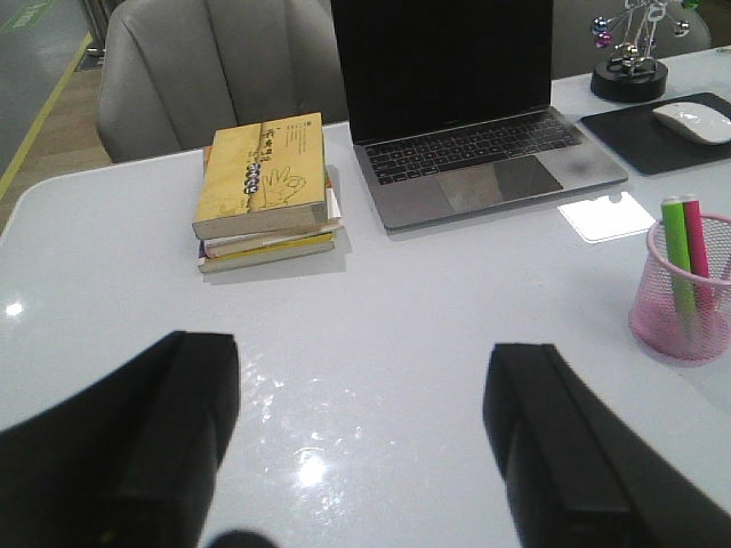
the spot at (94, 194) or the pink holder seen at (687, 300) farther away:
The spot at (94, 194).
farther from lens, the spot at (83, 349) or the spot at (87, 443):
The spot at (83, 349).
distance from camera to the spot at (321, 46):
1023 millimetres.
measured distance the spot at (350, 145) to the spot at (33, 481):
776 millimetres.
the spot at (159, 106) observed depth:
1035 millimetres.
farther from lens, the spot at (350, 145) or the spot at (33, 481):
The spot at (350, 145).
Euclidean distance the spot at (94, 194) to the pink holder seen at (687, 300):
727 millimetres.
